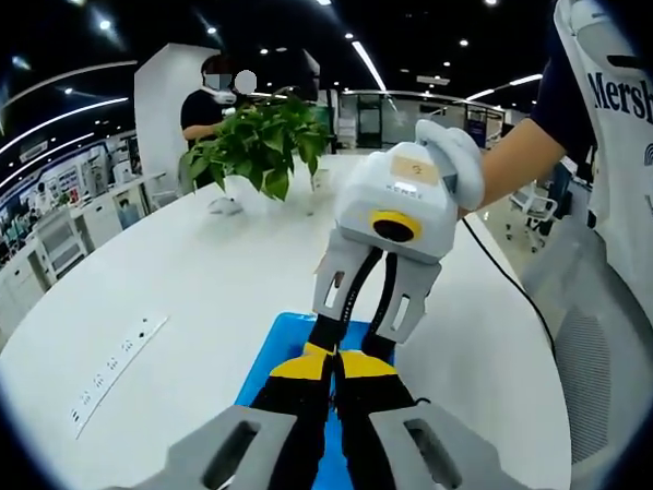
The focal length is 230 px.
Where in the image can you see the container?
(270, 362)

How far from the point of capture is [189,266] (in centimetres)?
41.1

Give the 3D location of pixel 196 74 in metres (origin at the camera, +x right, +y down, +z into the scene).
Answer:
(-1.899, -2.472, 2.242)

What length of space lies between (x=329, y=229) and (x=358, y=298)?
0.762ft

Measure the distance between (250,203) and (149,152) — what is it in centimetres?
294.1

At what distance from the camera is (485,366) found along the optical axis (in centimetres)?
19.8

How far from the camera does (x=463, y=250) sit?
0.425m

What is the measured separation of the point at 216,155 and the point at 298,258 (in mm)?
323

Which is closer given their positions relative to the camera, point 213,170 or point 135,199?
point 213,170

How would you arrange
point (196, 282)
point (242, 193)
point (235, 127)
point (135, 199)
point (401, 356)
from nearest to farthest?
1. point (401, 356)
2. point (196, 282)
3. point (235, 127)
4. point (242, 193)
5. point (135, 199)

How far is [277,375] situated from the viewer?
3.24 inches

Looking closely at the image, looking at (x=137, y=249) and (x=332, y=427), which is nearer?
(x=332, y=427)

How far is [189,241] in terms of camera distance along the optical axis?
1.675 ft

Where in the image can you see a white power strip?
(114, 362)

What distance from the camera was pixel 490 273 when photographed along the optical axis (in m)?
0.349

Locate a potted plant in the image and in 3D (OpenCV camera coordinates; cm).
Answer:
(256, 150), at (-15.7, -21.2, 46.7)

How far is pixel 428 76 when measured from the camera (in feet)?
13.122

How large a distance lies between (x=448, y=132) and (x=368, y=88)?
6.792 m

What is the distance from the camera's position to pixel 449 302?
30.1cm

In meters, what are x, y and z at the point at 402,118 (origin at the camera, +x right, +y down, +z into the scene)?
(2.041, -3.452, 5.346)
